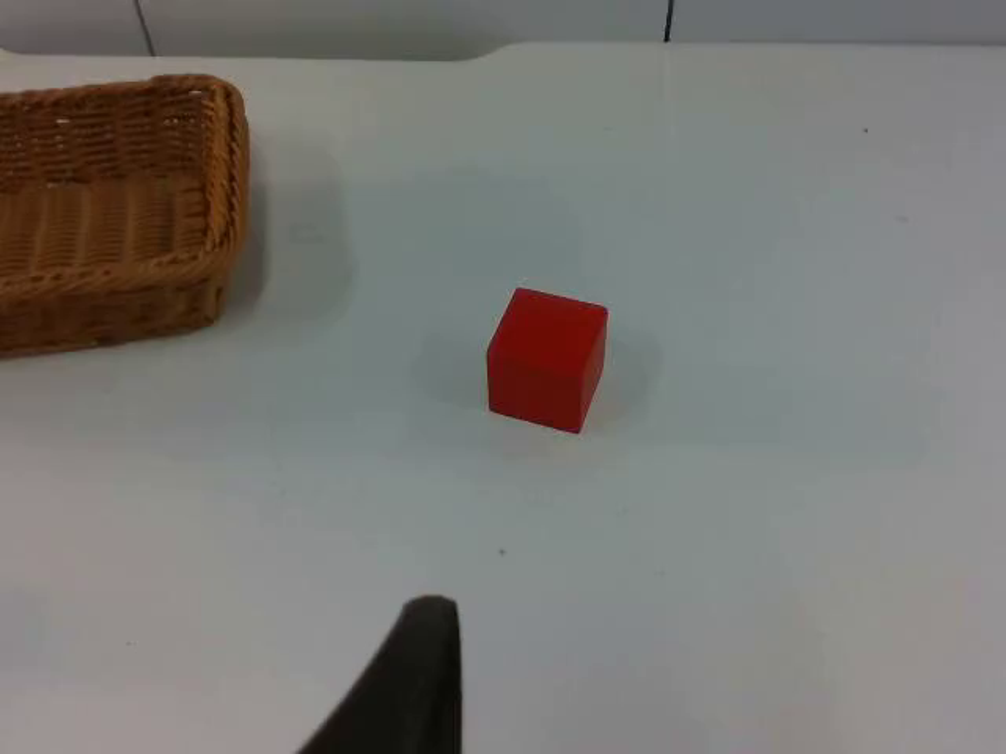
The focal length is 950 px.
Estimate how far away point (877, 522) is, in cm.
45.3
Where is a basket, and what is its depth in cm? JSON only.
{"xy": [123, 176], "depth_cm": 61.9}
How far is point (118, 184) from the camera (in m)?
0.614
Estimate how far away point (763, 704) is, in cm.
39.7
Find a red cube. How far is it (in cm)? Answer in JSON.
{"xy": [546, 346], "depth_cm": 46.4}
